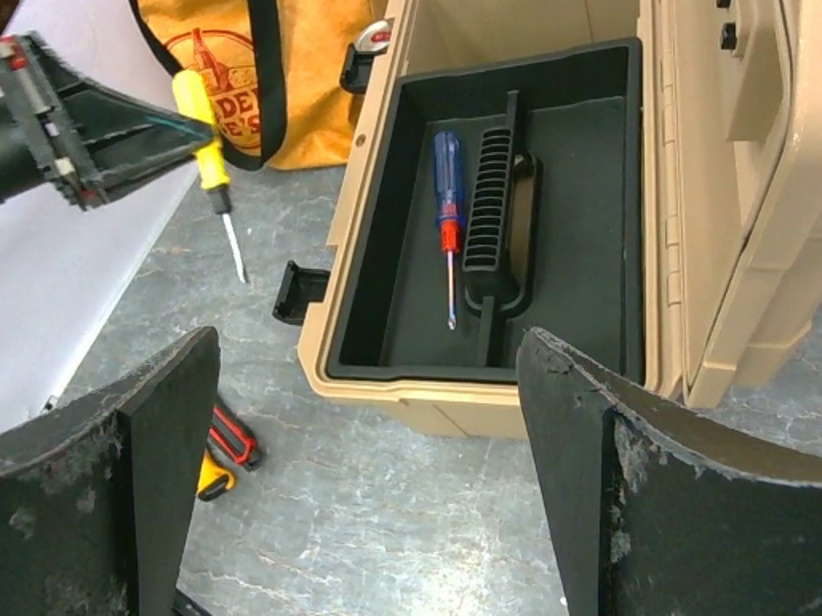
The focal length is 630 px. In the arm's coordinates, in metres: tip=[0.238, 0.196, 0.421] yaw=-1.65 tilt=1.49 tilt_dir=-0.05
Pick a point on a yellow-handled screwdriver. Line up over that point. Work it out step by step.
Yellow-handled screwdriver: at (187, 84)
Going straight down, the gripper lands at: (594, 577)
Gap right in the image: about -0.168 m
Gap up in the image: about 0.273 m
Image right, in the arm's axes = (cos(yaw), sin(yaw)) = (cos(-1.65), sin(-1.65)) = (-0.079, -0.997)
Image up, in the arm's axes = (-sin(yaw), cos(yaw)) = (0.997, -0.079)
Move = gap right * image right + gap up * image up = -0.168 * (-0.079, -0.997) + 0.273 * (0.997, -0.079) = (0.285, 0.146) m
Target = tip + move = (0.238, 0.196) + (0.285, 0.146) = (0.523, 0.342) m
Length of the move = sqrt(0.285^2 + 0.146^2) = 0.320 m
Lined up already (within 0.02 m)? 0.320 >= 0.02, so no
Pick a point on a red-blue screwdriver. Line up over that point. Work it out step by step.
Red-blue screwdriver: at (446, 143)
Going straight down, the gripper lands at: (594, 577)
Gap right in the image: about -0.038 m
Gap up in the image: about 0.321 m
Image right, in the arm's axes = (cos(yaw), sin(yaw)) = (cos(-1.65), sin(-1.65)) = (-0.079, -0.997)
Image up, in the arm's axes = (-sin(yaw), cos(yaw)) = (0.997, -0.079)
Move = gap right * image right + gap up * image up = -0.038 * (-0.079, -0.997) + 0.321 * (0.997, -0.079) = (0.323, 0.013) m
Target = tip + move = (0.238, 0.196) + (0.323, 0.013) = (0.561, 0.209) m
Length of the move = sqrt(0.323^2 + 0.013^2) = 0.323 m
Lined up already (within 0.02 m)? 0.323 >= 0.02, so no
